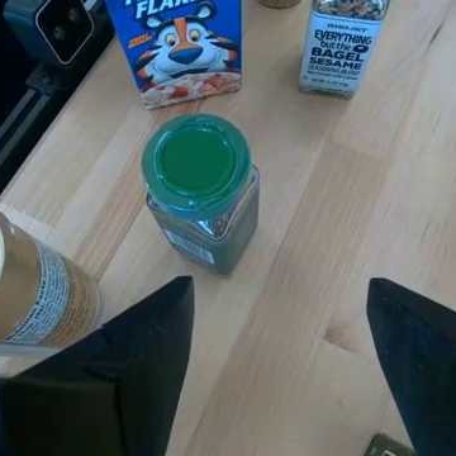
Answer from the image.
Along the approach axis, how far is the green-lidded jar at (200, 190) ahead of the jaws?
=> 6.1 centimetres
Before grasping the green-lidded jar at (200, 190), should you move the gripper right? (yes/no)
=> no
